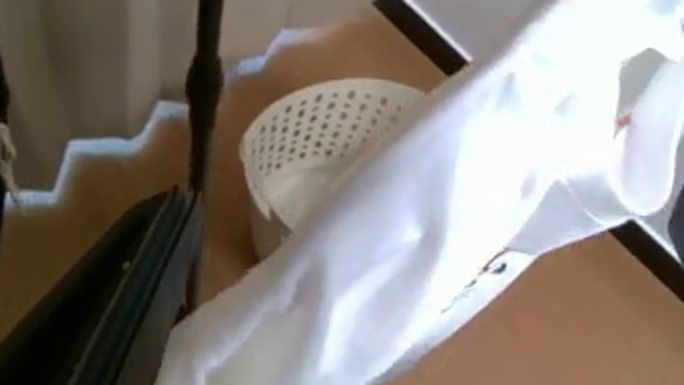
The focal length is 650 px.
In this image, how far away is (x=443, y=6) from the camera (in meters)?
1.638

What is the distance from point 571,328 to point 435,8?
33.83 inches

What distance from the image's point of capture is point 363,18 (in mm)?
1808

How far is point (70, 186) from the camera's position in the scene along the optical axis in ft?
4.485

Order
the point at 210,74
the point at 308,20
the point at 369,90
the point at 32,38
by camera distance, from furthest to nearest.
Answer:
1. the point at 308,20
2. the point at 369,90
3. the point at 32,38
4. the point at 210,74

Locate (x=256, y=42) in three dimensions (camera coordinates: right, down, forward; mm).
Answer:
(-197, -352, 1573)

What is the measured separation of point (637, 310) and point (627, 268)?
0.357 ft

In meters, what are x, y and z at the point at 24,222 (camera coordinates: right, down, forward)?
(-0.616, 0.060, 1.306)

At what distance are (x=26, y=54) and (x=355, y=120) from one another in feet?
2.002

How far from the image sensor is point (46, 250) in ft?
4.226

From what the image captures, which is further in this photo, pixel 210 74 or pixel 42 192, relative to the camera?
pixel 42 192

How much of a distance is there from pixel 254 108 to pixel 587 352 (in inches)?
37.86

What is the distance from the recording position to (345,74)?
1697mm

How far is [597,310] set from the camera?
4.836ft

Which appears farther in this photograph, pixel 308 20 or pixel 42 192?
pixel 308 20

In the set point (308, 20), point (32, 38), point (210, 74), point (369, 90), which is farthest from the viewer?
point (308, 20)

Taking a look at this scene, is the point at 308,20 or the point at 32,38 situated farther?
the point at 308,20

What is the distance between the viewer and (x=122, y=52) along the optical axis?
1.220 meters

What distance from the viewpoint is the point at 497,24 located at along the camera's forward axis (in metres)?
1.535

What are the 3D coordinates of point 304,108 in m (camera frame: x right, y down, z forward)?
(-0.070, -0.162, 1.282)

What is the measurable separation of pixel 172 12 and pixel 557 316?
1.037 m

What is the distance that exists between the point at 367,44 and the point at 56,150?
0.837m

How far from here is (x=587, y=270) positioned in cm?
152.7
